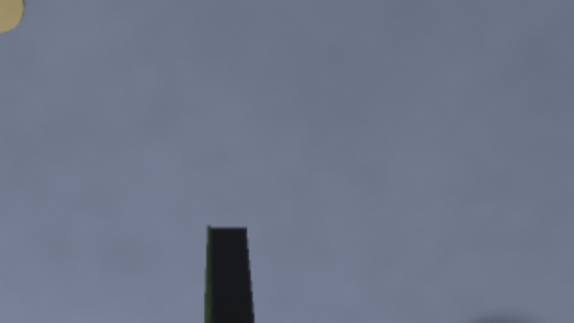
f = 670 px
The camera is separated from point (437, 10) by 233 mm.
Point (461, 225) lies at roughly 288 mm from the camera.
Point (19, 34) is at a depth of 219 mm.
